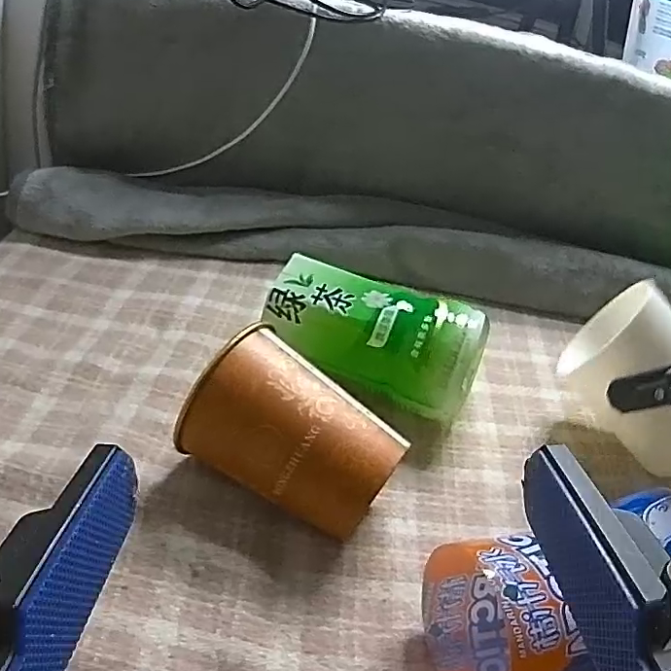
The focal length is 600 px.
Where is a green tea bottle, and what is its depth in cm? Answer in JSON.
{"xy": [392, 341], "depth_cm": 30.0}
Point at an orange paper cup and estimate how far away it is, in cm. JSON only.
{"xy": [289, 428], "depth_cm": 22.9}
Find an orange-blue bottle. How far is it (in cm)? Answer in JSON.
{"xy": [497, 628], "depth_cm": 15.8}
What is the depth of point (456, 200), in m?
0.457
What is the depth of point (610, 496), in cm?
28.7
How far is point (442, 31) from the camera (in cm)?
39.9
